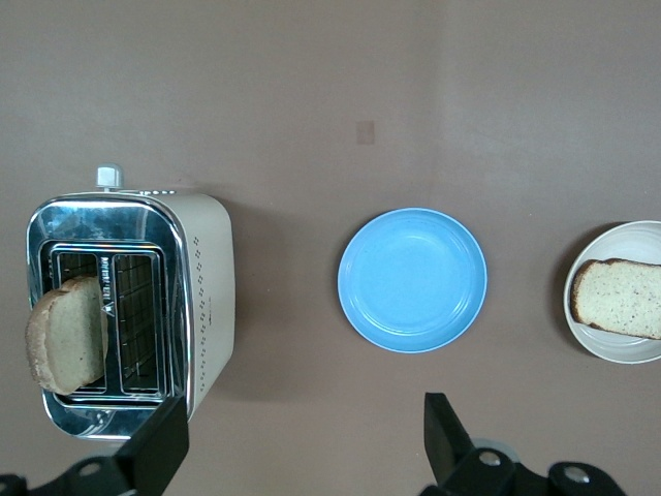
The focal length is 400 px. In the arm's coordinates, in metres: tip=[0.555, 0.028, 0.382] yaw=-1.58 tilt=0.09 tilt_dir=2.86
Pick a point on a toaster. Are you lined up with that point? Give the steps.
Toaster: pixel (155, 245)
Where the gripper would land: (333, 249)
Gap right in the image ≈ -0.157 m
Gap up in the image ≈ 0.037 m
Image right, in the arm's axes = (cos(yaw), sin(yaw)) = (cos(-1.58), sin(-1.58)) = (-0.009, -1.000)
Image up, in the arm's axes = (-sin(yaw), cos(yaw)) = (1.000, -0.009)
Move = gap right · image right + gap up · image up = -0.157 · (-0.009, -1.000) + 0.037 · (1.000, -0.009) = (0.038, 0.157) m
Target = tip + move = (0.555, 0.028) + (0.038, 0.157) = (0.593, 0.185) m
Length of the move = √(0.038² + 0.157²) = 0.162 m
Lined up (within 0.02 m)? 0.162 ≥ 0.02, so no
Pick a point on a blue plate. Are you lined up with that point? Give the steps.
Blue plate: pixel (411, 278)
Where the gripper would land: (333, 249)
Gap right in the image ≈ 0.106 m
Gap up in the image ≈ -0.040 m
Image right, in the arm's axes = (cos(yaw), sin(yaw)) = (cos(-1.58), sin(-1.58)) = (-0.009, -1.000)
Image up, in the arm's axes = (-sin(yaw), cos(yaw)) = (1.000, -0.009)
Move = gap right · image right + gap up · image up = 0.106 · (-0.009, -1.000) + (-0.040) · (1.000, -0.009) = (-0.041, -0.106) m
Target = tip + move = (0.555, 0.028) + (-0.041, -0.106) = (0.514, -0.078) m
Length of the move = √((-0.041)² + (-0.106)²) = 0.114 m
Lined up (within 0.02 m)? 0.114 ≥ 0.02, so no
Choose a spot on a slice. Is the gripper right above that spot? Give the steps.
Slice: pixel (67, 326)
Where the gripper would land: (333, 249)
Gap right in the image ≈ -0.238 m
Gap up in the image ≈ -0.034 m
Image right, in the arm's axes = (cos(yaw), sin(yaw)) = (cos(-1.58), sin(-1.58)) = (-0.009, -1.000)
Image up, in the arm's axes = (-sin(yaw), cos(yaw)) = (1.000, -0.009)
Move = gap right · image right + gap up · image up = -0.238 · (-0.009, -1.000) + (-0.034) · (1.000, -0.009) = (-0.032, 0.238) m
Target = tip + move = (0.555, 0.028) + (-0.032, 0.238) = (0.523, 0.266) m
Length of the move = √((-0.032)² + 0.238²) = 0.240 m
Lined up (within 0.02 m)? 0.240 ≥ 0.02, so no
